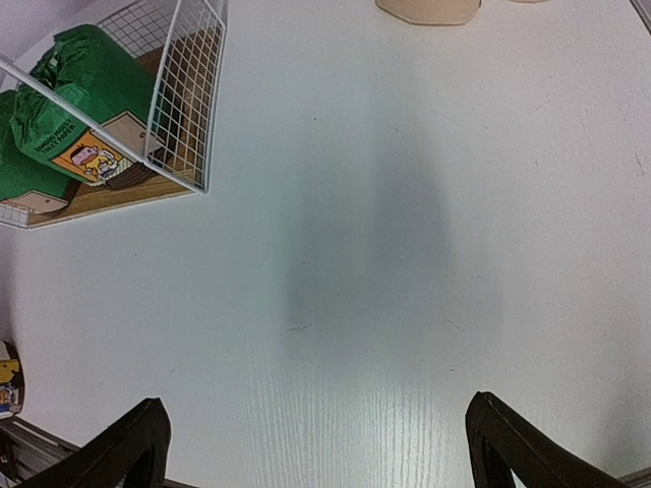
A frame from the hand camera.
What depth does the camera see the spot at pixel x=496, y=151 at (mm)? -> 230 millimeters, roughly.
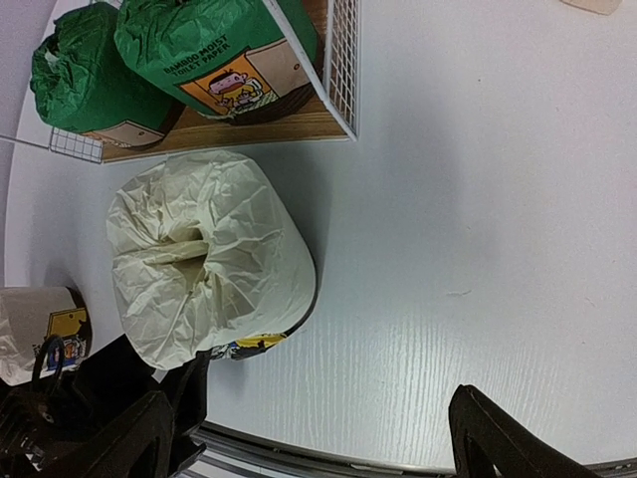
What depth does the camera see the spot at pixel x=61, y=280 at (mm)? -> 381 millimeters, roughly.
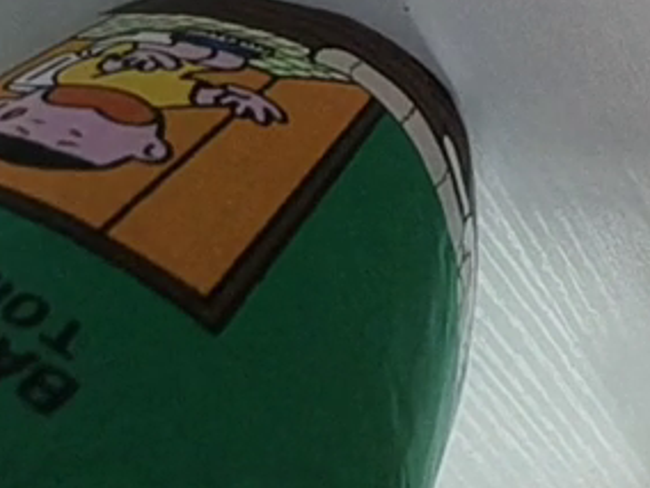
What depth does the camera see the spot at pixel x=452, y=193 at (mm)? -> 123 millimeters, roughly.
